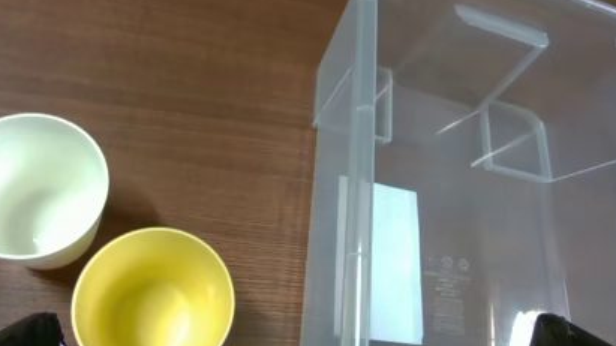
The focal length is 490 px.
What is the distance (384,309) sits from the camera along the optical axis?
1.181 feet

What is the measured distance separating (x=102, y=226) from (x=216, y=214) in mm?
77

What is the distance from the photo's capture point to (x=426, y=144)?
1.419 feet

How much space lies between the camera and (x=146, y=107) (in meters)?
0.363

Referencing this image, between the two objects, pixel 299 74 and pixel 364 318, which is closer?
pixel 364 318

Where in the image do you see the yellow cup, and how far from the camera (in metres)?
(155, 303), 0.307 metres

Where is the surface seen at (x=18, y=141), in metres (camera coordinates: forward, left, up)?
(0.257, 0.156, 0.017)

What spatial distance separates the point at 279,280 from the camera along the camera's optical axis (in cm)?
34.7

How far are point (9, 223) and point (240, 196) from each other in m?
0.150

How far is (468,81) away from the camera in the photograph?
0.439m

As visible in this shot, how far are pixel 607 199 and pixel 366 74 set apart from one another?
0.261m

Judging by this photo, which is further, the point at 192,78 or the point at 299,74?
the point at 299,74

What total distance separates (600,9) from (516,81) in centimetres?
9.0

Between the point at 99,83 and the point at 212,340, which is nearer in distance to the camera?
the point at 212,340

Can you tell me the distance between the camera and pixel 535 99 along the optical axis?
1.543ft

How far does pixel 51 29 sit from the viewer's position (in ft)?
1.189

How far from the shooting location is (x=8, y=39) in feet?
1.143

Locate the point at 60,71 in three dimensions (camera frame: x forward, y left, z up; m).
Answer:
(0.352, 0.182, 0.075)
